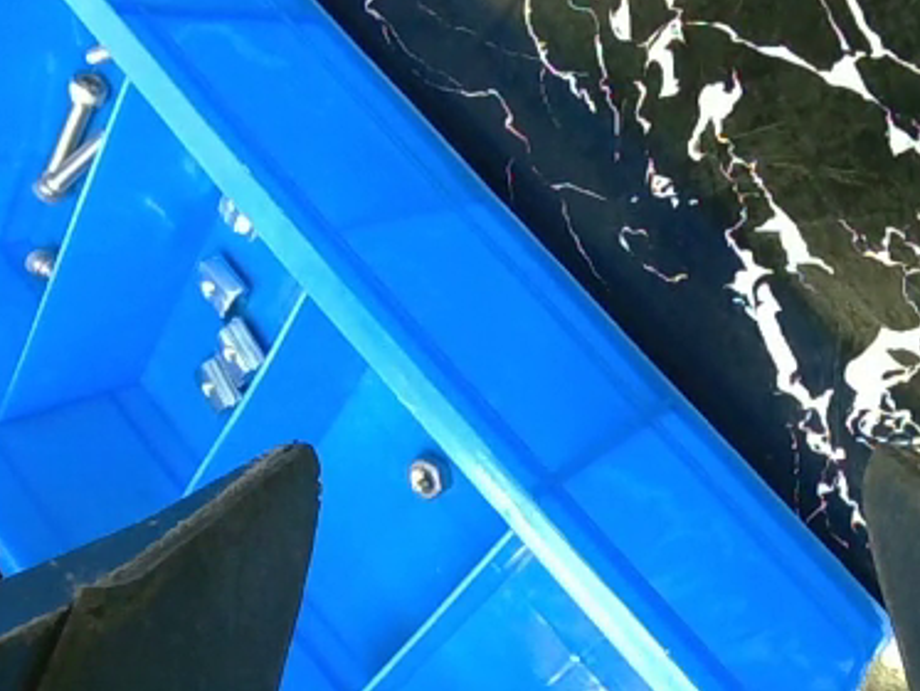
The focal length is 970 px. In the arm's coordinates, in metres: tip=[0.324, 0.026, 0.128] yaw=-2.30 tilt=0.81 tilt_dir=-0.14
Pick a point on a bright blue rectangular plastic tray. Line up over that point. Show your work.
Bright blue rectangular plastic tray: at (570, 682)
Where the gripper would land: (826, 327)
Gap right in the picture ≈ -0.079 m
Gap up in the picture ≈ -0.126 m
Picture right, in the arm's axes = (cos(yaw), sin(yaw)) = (cos(-2.30), sin(-2.30)) = (-0.666, -0.746)
Picture up, in the arm's axes = (-sin(yaw), cos(yaw)) = (0.746, -0.666)
Move = gap right × picture right + gap up × picture up = -0.079 × (-0.666, -0.746) + (-0.126) × (0.746, -0.666) = (-0.041, 0.143) m
Goal = tip + move = (0.324, 0.026) + (-0.041, 0.143) = (0.283, 0.169) m
Length of the move = √((-0.041)² + 0.143²) = 0.149 m
Lined up already (within 0.02 m)? 0.149 ≥ 0.02, so no
